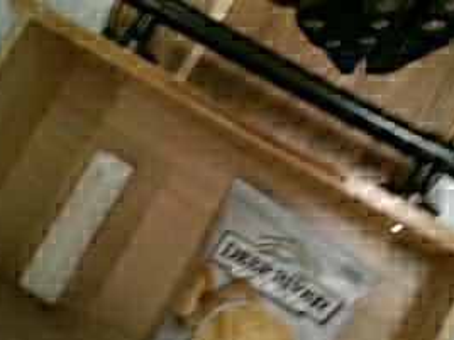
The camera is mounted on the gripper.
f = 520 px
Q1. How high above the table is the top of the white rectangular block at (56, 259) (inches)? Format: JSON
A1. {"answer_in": 2.4}

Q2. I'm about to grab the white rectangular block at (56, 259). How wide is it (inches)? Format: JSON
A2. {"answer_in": 1.2}

